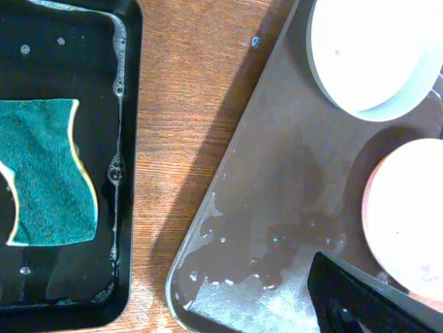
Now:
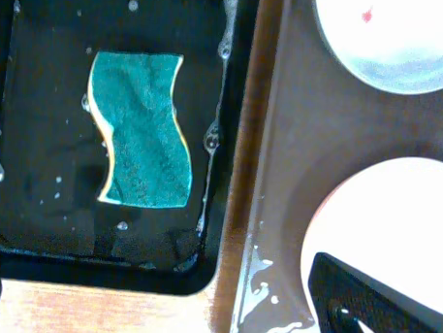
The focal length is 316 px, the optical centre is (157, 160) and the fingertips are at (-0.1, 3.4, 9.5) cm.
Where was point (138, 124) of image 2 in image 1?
[38, 166]
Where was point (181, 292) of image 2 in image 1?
[99, 323]
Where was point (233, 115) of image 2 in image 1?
[130, 147]
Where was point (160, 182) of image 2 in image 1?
[66, 219]
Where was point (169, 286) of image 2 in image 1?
[87, 320]
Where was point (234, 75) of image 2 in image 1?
[128, 111]
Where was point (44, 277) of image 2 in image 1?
out of view
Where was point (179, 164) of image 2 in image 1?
[83, 200]
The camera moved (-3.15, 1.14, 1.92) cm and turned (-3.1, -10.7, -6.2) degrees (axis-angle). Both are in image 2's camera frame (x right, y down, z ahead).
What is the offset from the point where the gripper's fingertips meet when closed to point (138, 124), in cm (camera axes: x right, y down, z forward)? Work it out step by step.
Match in image 1: (38, 166)
Lens distortion: small
Corrected for the turn = (38, 166) rotated by (3.1, 10.7, 6.2) degrees = (102, 140)
Disparity in x = 102 − 138 = -36 px
Pixels from centre = 102 − 157 = -55 px
Depth = (focal length × move right − pixels from centre × move ahead) / disparity = (316 × (-3.15) − (-55) × 1.92) / (-36) = (-995.4 − (-105.6)) / (-36) = -889.8 / (-36) = 24.7 cm
Right of the camera = (x − centre x) × depth / focal length = (138 − 157) × 24.7 / 316 = -1.5 cm
Down from the camera = (y − centre y) × depth / focal length = (124 − 160) × 24.7 / 316 = -2.8 cm
Offset = (right, down, depth) − fingertips = (-1.5, -2.8, 24.7) − (-0.1, 3.4, 9.5) = (-1.4, -6.2, 15.2) cm
Between the fingers? no
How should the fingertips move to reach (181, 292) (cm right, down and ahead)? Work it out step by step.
Match in image 1: (99, 323)
Lens distortion: small
Corrected for the turn = (99, 323) rotated by (3.1, 10.7, 6.2) degrees = (144, 295)
Disparity in x = 144 − 181 = -37 px
Pixels from centre = 144 − 157 = -13 px
Depth = (focal length × move right − pixels from centre × move ahead) / disparity = (316 × (-3.15) − (-13) × 1.92) / (-37) = (-995.4 − (-24.96)) / (-37) = -970.44 / (-37) = 26.2 cm
Right of the camera = (x − centre x) × depth / focal length = (181 − 157) × 26.2 / 316 = 2.0 cm
Down from the camera = (y − centre y) × depth / focal length = (292 − 160) × 26.2 / 316 = 10.9 cm
Offset = (right, down, depth) − fingertips = (2.0, 10.9, 26.2) − (-0.1, 3.4, 9.5) = (2.1, 7.5, 16.7) cm
Between the fingers? no
